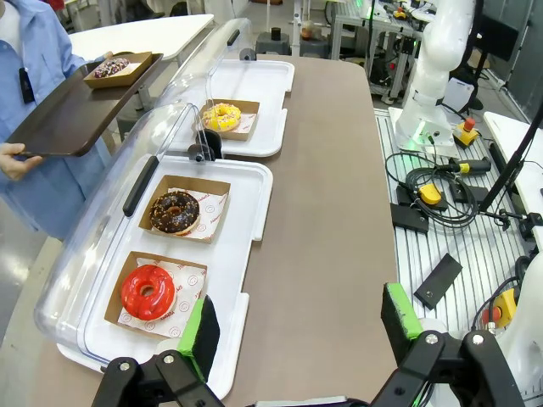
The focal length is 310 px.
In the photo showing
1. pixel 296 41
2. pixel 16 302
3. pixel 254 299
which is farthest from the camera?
pixel 296 41

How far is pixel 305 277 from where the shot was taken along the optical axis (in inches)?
19.65

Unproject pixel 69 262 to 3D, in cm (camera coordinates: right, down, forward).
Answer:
(-24.2, 6.6, 30.9)

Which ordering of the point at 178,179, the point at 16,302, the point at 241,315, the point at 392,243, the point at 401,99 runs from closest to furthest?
the point at 241,315 → the point at 392,243 → the point at 178,179 → the point at 16,302 → the point at 401,99

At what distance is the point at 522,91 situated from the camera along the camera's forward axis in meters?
2.537

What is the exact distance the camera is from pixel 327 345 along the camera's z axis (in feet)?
1.404

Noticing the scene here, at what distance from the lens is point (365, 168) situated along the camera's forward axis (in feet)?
2.160

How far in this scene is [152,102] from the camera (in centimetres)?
166.5

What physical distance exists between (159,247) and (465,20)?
894 millimetres

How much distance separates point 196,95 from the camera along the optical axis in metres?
0.541

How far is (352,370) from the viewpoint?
15.81 inches

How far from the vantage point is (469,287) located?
0.624 meters

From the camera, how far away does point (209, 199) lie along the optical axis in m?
0.584

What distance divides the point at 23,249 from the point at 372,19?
2728 mm

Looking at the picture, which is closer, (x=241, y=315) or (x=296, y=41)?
(x=241, y=315)

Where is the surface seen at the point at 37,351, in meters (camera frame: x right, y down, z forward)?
(-1.205, 0.744, 1.128)

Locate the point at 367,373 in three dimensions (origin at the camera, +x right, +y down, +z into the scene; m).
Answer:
(0.145, 0.248, 0.398)

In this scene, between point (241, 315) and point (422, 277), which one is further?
point (422, 277)

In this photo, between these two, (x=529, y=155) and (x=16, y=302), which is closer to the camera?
(x=529, y=155)

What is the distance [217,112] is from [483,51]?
2718 mm

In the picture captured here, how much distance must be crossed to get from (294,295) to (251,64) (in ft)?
2.487

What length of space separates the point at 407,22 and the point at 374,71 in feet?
2.062

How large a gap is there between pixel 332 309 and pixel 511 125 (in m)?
1.107
